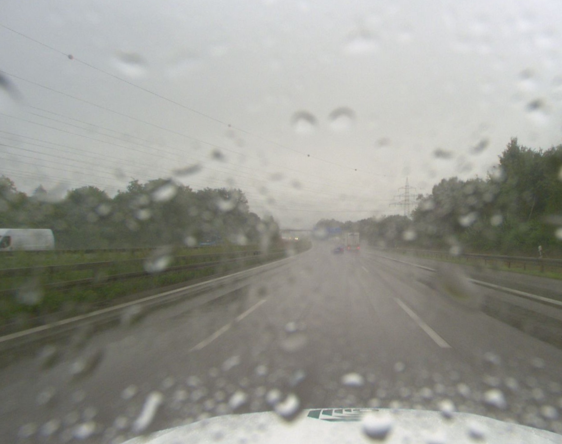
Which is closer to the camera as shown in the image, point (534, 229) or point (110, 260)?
point (110, 260)

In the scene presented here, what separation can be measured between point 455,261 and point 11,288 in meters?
28.8

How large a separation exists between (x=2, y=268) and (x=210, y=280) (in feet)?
34.3

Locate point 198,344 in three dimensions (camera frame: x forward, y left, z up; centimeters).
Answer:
(689, 122, -188)

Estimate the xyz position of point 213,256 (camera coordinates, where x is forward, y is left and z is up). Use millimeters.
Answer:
(24907, 3555, -1925)

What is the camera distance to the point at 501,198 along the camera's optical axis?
4128 centimetres

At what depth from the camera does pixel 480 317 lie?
27.2ft

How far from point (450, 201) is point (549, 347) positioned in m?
52.3

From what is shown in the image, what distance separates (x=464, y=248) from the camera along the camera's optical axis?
4586 cm

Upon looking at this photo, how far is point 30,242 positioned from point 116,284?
21.6 m

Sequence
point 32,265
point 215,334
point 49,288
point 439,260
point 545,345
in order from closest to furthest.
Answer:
point 545,345
point 215,334
point 49,288
point 32,265
point 439,260

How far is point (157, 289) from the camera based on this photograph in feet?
53.5

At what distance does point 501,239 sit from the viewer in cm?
3563

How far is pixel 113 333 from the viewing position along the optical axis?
14070 mm

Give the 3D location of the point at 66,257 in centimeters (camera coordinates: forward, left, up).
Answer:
(1441, 643, -114)

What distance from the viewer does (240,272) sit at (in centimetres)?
2582

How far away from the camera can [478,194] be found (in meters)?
49.5

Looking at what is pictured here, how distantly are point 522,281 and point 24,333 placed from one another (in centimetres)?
1917

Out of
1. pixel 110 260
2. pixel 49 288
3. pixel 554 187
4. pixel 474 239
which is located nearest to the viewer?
pixel 49 288

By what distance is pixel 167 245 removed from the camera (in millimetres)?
24462

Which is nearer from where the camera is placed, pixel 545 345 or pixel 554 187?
pixel 545 345

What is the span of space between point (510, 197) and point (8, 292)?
1628 inches

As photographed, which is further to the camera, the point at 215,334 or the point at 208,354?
the point at 215,334
